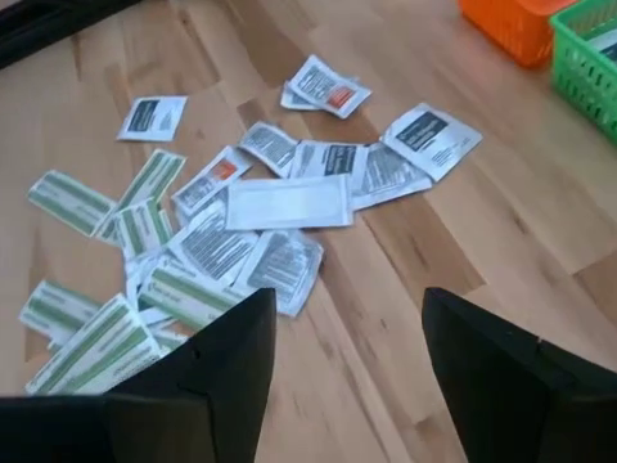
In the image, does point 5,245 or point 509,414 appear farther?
point 5,245

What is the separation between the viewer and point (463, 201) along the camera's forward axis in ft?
0.907

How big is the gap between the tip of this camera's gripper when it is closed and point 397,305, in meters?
0.155

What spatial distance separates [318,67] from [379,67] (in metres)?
0.052

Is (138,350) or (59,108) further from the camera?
(59,108)

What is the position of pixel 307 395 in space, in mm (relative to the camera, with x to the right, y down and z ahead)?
(0, 96, 244)

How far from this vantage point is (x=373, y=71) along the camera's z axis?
1.130ft

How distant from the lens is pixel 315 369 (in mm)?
250

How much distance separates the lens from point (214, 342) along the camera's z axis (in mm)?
74

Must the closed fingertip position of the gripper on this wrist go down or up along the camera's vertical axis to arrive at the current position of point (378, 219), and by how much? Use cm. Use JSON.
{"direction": "up", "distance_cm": 2.7}

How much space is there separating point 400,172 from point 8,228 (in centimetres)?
32.9

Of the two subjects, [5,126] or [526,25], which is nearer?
[526,25]

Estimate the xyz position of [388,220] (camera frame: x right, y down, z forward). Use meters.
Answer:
(0.055, -0.007, 0.283)

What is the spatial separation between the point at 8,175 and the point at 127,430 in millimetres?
439

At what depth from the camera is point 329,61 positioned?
36.1 cm

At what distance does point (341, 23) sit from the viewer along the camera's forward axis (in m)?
0.379

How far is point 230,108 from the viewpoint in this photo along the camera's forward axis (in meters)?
0.362

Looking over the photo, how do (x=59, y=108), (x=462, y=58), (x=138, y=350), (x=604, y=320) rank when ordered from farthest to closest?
1. (x=59, y=108)
2. (x=462, y=58)
3. (x=138, y=350)
4. (x=604, y=320)

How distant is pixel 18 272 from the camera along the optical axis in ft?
1.089

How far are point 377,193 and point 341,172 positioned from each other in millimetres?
32

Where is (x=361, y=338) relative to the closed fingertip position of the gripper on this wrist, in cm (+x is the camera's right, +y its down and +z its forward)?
(2.0, 4.7, 14.3)

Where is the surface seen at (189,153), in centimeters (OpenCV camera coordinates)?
(-9.9, -6.5, 35.0)

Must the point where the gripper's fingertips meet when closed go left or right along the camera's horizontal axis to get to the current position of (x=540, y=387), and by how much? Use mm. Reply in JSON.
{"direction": "right", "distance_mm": 21}

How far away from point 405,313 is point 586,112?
0.188 metres

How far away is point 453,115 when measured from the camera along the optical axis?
0.309m

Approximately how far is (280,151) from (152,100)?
151 millimetres

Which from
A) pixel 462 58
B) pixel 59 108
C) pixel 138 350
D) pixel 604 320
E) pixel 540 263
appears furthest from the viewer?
pixel 59 108
